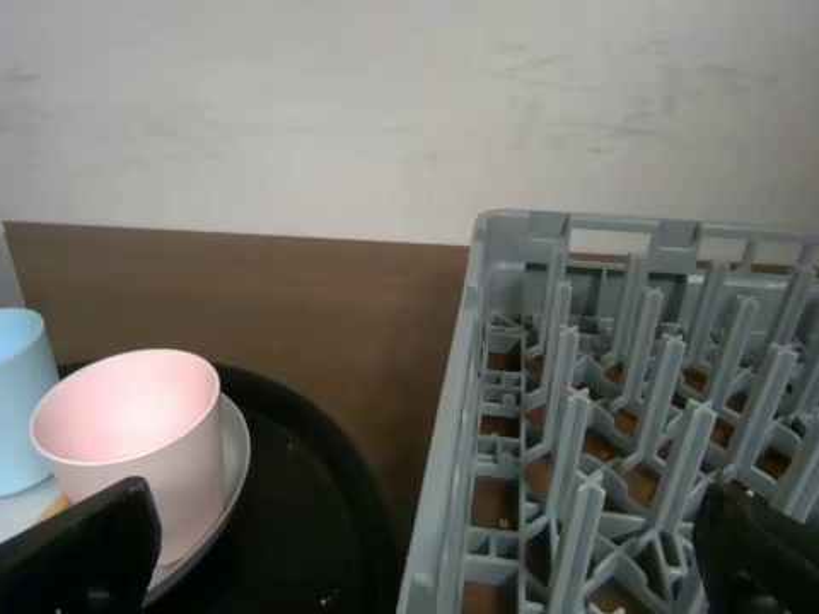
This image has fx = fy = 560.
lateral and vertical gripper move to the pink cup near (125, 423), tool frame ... Left 148 millimetres, down 97 millimetres
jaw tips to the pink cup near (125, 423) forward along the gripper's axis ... 154 millimetres
